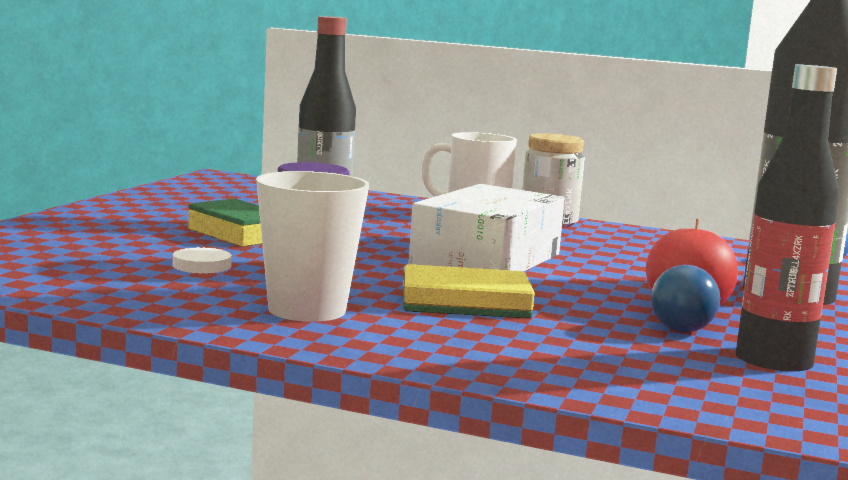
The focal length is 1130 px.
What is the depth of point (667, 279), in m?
0.936
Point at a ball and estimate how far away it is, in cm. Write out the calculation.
Pixel: (685, 298)
Edge pixels: (651, 298), (719, 298)
Size in pixels = 719 - 651 = 68 px
True size: about 5.5 cm
Depth = focal length * true size / size in pixels = 1130 * 5.5 / 68 = 91.4 cm
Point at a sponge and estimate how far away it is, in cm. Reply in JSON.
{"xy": [227, 221], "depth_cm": 115.1}
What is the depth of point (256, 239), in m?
1.149
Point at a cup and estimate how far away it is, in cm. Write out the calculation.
Pixel: (310, 241)
Edge pixels: (263, 246), (357, 246)
Size in pixels = 357 - 263 = 94 px
True size: about 7.5 cm
Depth = focal length * true size / size in pixels = 1130 * 7.5 / 94 = 90.2 cm
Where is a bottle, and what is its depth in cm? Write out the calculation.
Pixel: (792, 234)
Edge pixels: (773, 369), (816, 66)
Size in pixels = sqrt((816 - 773)^2 + (369 - 66)^2) = 306 px
True size: about 23.2 cm
Depth = focal length * true size / size in pixels = 1130 * 23.2 / 306 = 85.7 cm
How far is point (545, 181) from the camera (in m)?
1.322
